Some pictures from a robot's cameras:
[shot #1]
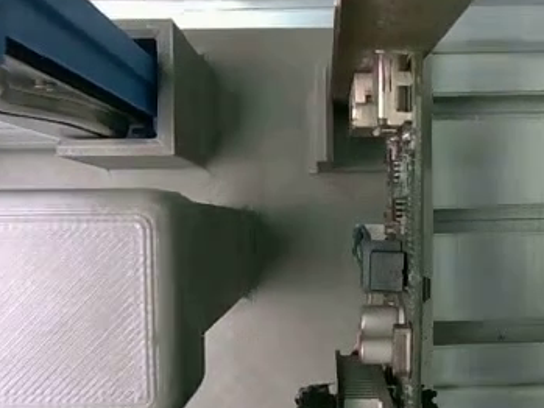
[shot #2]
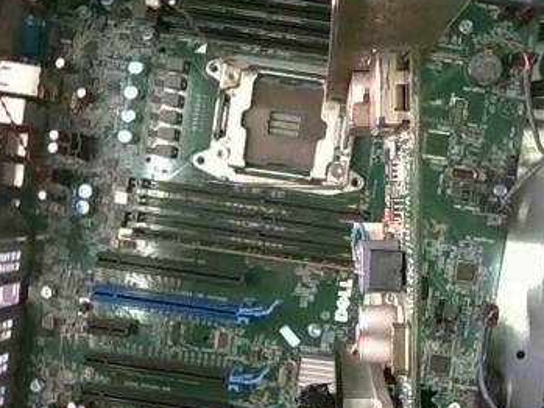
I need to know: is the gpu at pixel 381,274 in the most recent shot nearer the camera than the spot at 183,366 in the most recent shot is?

yes

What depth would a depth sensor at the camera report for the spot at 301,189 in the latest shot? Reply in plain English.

Depth: 371 mm.

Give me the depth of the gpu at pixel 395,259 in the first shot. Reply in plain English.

Close to 127 mm.

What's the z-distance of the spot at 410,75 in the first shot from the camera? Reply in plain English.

Close to 118 mm.

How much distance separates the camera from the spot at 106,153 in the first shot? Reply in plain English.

Depth: 177 mm.

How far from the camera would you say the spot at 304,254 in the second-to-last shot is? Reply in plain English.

I'd estimate 211 mm.

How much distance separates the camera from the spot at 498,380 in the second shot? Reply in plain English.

It's 374 mm away.

